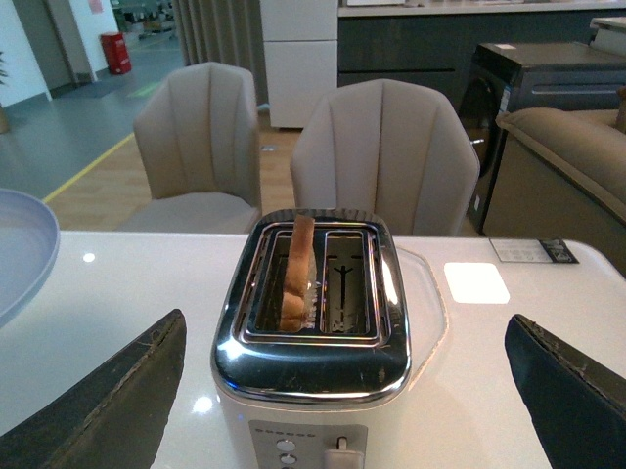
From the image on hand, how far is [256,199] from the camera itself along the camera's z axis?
1.50 metres

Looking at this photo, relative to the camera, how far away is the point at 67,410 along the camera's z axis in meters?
0.07

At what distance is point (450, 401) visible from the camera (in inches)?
18.12

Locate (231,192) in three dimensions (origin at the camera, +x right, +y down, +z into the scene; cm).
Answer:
(-32.5, -18.3, 154.6)

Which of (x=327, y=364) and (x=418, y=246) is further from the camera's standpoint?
(x=418, y=246)

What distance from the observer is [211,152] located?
1.50 meters

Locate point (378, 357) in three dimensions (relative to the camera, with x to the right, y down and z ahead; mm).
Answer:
(46, 85, 280)

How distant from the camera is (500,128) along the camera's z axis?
5.993 ft

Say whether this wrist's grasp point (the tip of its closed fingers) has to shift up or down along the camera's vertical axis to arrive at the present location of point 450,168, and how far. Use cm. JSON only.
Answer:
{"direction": "up", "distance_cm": 21.1}

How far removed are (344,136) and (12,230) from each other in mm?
866

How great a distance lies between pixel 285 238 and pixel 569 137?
4.281ft

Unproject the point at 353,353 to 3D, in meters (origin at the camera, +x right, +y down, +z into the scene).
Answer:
(0.029, 0.083, 0.284)

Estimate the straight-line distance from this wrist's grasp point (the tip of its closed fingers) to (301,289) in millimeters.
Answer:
222

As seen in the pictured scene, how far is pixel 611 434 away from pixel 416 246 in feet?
2.20

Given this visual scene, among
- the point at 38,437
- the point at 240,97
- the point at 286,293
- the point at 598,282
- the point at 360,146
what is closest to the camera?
the point at 38,437

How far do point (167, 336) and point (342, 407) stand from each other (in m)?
0.20

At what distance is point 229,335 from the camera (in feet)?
1.00

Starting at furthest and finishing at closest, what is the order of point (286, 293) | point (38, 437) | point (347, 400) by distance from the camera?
point (286, 293) → point (347, 400) → point (38, 437)

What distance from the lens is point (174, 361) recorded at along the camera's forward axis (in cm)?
9.2

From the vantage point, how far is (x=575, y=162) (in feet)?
4.09

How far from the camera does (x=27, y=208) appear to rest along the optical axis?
13.46 inches

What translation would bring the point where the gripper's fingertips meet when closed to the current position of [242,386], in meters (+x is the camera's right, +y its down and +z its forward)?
(-0.057, 0.080, 0.168)

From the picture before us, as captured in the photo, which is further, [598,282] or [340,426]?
[598,282]

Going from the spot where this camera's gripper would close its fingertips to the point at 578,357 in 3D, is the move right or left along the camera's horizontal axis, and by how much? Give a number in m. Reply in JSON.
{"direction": "right", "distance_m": 0.048}

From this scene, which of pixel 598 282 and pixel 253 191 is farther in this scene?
pixel 253 191

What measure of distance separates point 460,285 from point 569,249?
0.25 m

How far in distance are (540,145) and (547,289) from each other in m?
1.03
